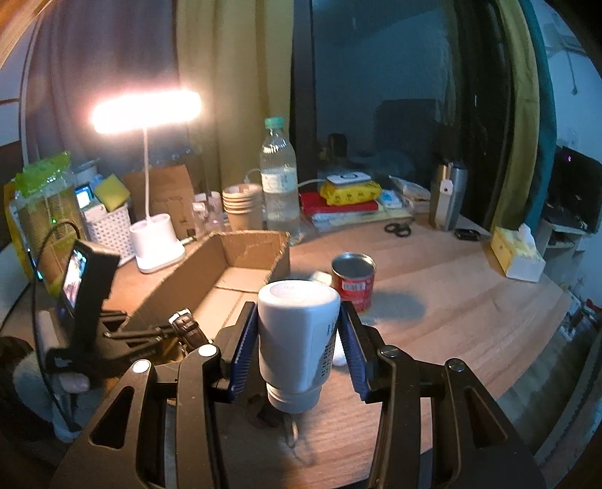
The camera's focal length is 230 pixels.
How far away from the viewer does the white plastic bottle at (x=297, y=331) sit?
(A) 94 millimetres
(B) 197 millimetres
A
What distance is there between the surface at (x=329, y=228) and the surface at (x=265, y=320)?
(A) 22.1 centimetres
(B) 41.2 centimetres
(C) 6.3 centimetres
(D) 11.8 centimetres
B
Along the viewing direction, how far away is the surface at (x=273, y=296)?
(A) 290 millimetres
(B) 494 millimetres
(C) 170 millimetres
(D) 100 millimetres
D
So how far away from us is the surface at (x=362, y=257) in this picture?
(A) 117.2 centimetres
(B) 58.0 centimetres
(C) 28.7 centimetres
C
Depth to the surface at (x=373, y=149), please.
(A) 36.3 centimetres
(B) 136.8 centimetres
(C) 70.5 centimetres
C
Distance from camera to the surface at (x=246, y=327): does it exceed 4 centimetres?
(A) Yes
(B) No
A
